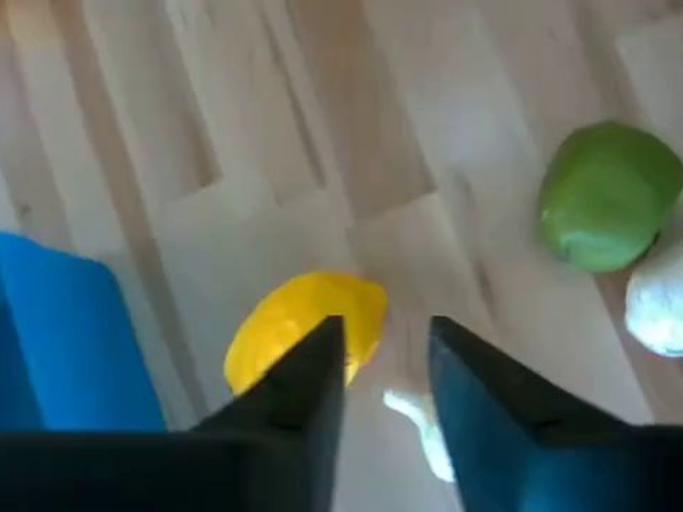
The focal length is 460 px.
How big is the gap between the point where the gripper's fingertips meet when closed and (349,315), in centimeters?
5.7

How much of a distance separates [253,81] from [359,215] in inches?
3.20

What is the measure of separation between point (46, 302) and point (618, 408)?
8.82 inches

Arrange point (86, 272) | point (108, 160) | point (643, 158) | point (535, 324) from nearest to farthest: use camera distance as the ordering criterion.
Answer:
1. point (643, 158)
2. point (535, 324)
3. point (86, 272)
4. point (108, 160)

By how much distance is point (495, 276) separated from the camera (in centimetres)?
18.8

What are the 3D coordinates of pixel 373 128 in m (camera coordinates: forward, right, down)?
(0.202, 0.014, -0.056)

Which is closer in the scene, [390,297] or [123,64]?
[390,297]

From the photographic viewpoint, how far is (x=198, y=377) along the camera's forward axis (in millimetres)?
216

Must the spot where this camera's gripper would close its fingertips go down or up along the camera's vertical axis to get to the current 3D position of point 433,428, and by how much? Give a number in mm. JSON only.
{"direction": "down", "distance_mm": 42}

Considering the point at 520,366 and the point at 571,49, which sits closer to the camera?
the point at 520,366

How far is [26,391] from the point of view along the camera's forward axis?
23.6 cm

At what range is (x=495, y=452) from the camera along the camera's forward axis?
0.07 meters

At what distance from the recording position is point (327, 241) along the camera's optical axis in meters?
0.20

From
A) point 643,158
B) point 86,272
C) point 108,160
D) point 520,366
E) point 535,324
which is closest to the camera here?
point 520,366

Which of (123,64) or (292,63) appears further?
(123,64)

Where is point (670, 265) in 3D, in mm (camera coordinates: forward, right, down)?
(145, 106, 3)

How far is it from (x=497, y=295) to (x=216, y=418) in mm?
151

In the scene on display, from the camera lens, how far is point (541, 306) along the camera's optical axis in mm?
184

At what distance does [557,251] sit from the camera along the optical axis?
163mm

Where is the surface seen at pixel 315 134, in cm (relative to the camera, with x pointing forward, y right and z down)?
(20.8, -1.2, -5.5)

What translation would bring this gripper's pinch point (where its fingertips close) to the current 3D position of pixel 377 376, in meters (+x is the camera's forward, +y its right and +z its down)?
(0.088, 0.003, 0.032)

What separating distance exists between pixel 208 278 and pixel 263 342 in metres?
0.07

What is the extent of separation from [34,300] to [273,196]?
102 millimetres

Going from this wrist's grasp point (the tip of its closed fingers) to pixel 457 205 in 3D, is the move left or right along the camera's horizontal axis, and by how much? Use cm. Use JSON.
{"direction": "right", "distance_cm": 3.6}

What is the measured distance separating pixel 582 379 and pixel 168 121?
218 millimetres

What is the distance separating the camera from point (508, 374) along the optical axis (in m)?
0.07

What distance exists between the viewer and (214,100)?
0.22 meters
